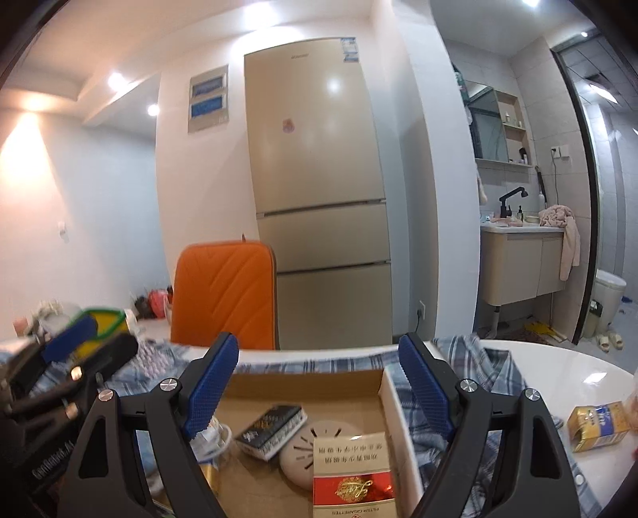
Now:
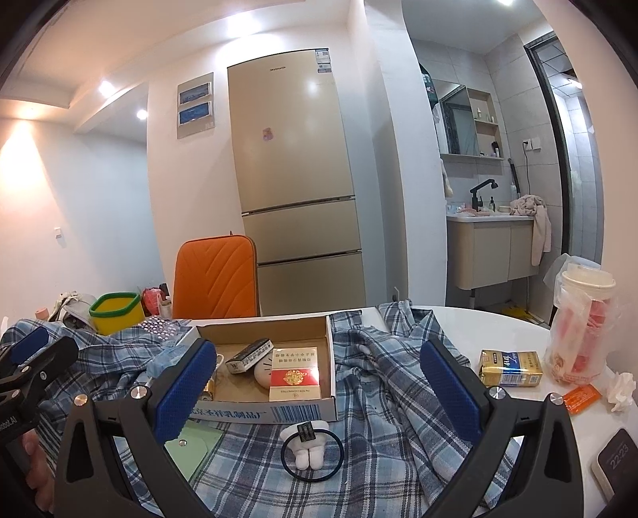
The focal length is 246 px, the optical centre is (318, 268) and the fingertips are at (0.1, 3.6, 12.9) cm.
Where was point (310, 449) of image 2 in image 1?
out of view
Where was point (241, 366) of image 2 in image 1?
[259, 454]
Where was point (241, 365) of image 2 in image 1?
[259, 452]
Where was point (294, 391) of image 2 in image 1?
[354, 512]
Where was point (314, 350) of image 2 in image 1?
[381, 439]
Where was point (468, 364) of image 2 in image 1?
[562, 428]
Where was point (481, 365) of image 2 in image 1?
[577, 428]
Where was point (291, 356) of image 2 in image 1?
[345, 452]
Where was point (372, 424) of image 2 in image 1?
out of view
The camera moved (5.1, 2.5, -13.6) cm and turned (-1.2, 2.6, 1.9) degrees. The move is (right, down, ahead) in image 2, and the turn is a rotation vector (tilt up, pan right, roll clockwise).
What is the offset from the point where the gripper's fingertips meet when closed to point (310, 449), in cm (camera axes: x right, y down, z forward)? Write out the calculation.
Same point in image 1: out of view, so can't triangulate
Depth by eye ≈ 17.6 cm
Right of the camera ≈ -0.7 cm
Down from the camera ≈ 16.2 cm
From the fingertips = (right, down, depth) - fingertips = (-0.7, 16.2, 17.6) - (0.1, 3.6, 12.9) = (-0.8, 12.6, 4.7) cm
Would the fingertips close on that exact spot? no
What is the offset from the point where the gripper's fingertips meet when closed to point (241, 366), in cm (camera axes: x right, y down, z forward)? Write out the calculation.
Same point in image 1: (259, 454)
Lens distortion: too large to triangulate
Depth by eye ≈ 29.8 cm
Right of the camera ≈ -10.4 cm
Down from the camera ≈ 13.1 cm
From the fingertips = (right, down, depth) - fingertips = (-10.4, 13.1, 29.8) - (0.1, 3.6, 12.9) = (-10.5, 9.5, 16.9) cm
Would the fingertips close on that exact spot? no
